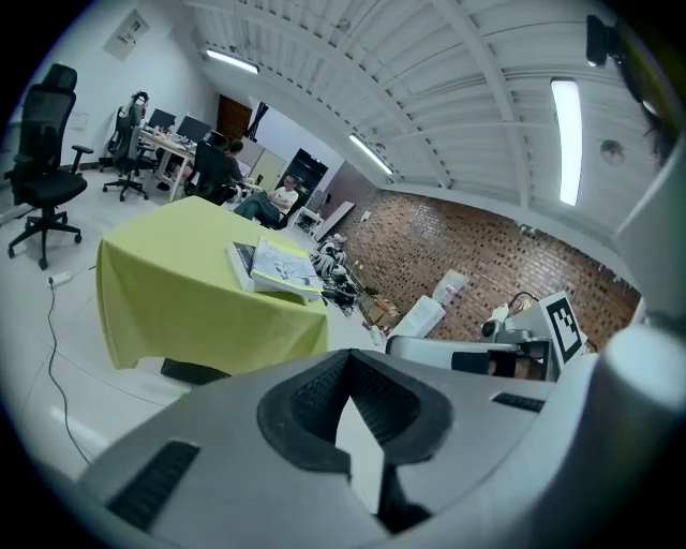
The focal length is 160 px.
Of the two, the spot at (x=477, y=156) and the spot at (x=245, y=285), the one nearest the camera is the spot at (x=245, y=285).
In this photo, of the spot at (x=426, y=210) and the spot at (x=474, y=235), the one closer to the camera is the spot at (x=474, y=235).
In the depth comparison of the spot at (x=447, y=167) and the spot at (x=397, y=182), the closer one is the spot at (x=447, y=167).
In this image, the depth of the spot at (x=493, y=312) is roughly 4.3ft.
